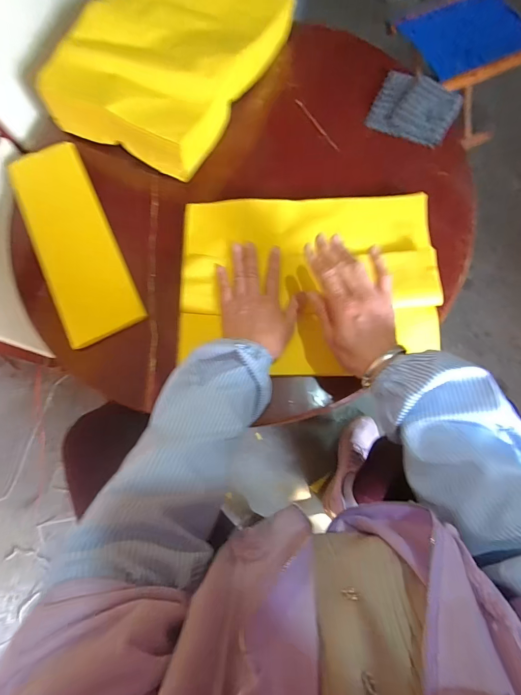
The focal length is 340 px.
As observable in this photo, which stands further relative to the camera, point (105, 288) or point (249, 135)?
point (249, 135)

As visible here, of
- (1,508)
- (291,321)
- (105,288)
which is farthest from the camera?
(1,508)

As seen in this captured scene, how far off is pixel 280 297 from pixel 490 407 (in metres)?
0.277

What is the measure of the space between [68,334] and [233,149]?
1.327 feet

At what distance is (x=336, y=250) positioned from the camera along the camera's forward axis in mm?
415

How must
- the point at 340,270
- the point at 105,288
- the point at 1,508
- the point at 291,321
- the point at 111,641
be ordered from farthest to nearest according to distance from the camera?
the point at 1,508 > the point at 105,288 > the point at 291,321 > the point at 340,270 > the point at 111,641

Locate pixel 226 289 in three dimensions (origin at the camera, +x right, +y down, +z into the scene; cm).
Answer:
(-4.7, -8.1, 48.2)

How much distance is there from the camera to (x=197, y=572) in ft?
0.841

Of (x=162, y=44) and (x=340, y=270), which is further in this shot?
(x=162, y=44)

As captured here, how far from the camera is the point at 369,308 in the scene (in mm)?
376

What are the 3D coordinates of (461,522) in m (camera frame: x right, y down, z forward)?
(0.178, 0.155, 0.306)

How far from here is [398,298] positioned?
1.612ft

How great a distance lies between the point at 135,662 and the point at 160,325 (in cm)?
39.1

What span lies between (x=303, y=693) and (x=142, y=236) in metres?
0.549

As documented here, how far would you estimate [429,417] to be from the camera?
0.333m

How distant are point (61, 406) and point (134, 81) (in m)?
0.843

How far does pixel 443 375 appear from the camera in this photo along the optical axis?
31.9cm

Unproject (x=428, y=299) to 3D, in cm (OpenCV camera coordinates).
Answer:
(22.7, -6.4, 46.7)

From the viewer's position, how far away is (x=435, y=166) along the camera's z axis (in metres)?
0.541

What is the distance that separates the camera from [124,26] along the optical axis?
21.36 inches

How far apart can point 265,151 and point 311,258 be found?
11.33 inches

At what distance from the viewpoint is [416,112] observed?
56.9 cm

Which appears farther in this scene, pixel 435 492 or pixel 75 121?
pixel 75 121
